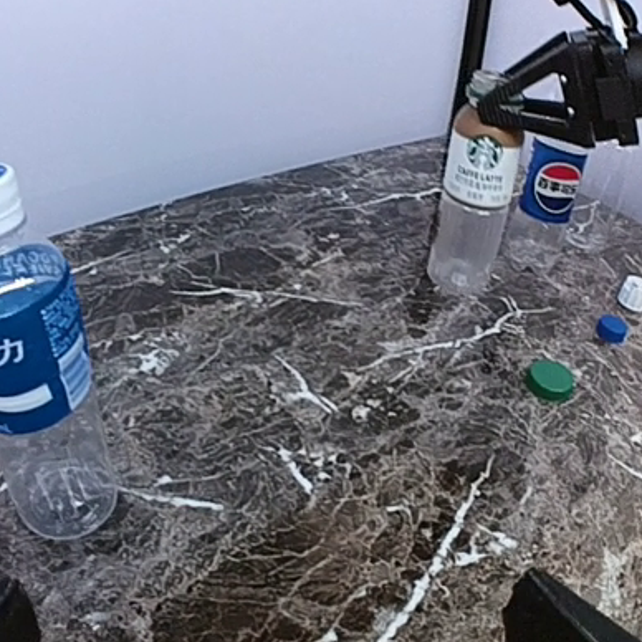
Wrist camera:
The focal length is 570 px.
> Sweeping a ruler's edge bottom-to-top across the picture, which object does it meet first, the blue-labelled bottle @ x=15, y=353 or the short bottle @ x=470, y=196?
The blue-labelled bottle.
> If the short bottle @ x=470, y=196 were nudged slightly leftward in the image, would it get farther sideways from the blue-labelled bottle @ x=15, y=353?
No.
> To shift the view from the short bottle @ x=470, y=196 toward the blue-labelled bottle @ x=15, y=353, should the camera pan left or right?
Left.
